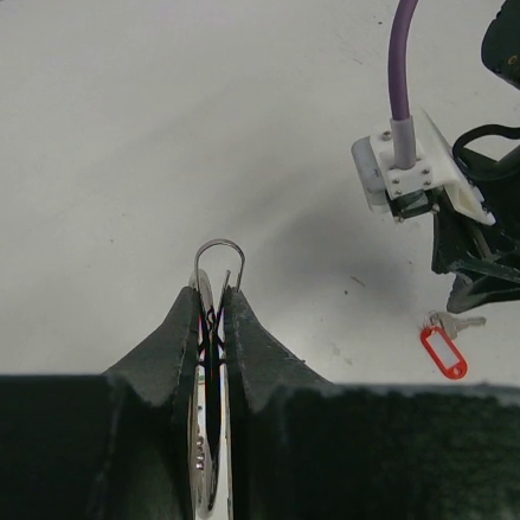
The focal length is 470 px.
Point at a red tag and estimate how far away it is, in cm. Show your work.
Position in the image: (434, 336)
Endpoints: (427, 327), (461, 377)
Apparent size = √((461 − 427)² + (377 − 327)²) = 60 px
Actual size ≈ 4.9 cm
Depth = focal length × actual size ÷ apparent size = 470 × 4.9 ÷ 60 = 38.4 cm
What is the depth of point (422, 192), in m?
0.245
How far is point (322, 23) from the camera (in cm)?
54.3
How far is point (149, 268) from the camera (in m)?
0.399
